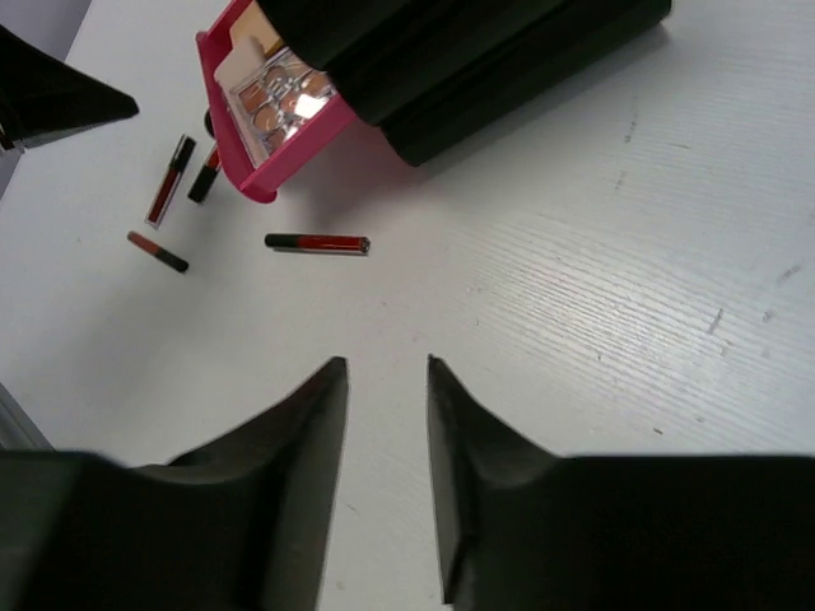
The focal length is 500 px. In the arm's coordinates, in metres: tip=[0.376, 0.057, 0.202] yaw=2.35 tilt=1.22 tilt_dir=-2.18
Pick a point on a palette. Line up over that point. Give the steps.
Palette: pixel (284, 94)
Where the gripper would land: (536, 417)
Offset right in the image ≈ -0.140 m
Offset up in the image ≈ 0.223 m
Image right, in the arm's axes = (cos(yaw), sin(yaw)) = (cos(2.35), sin(2.35)) = (-0.703, 0.711)
Image up, in the arm's axes = (-sin(yaw), cos(yaw)) = (-0.711, -0.703)
Move = offset right × image right + offset up × image up = -0.140 × (-0.703, 0.711) + 0.223 × (-0.711, -0.703) = (-0.060, -0.256) m
Goal = tip + move = (0.376, 0.057) + (-0.060, -0.256) = (0.316, -0.199) m
Distance to move = √((-0.060)² + (-0.256)²) = 0.263 m
Lined up before the move (within 0.02 m)? 0.263 ≥ 0.02, so no
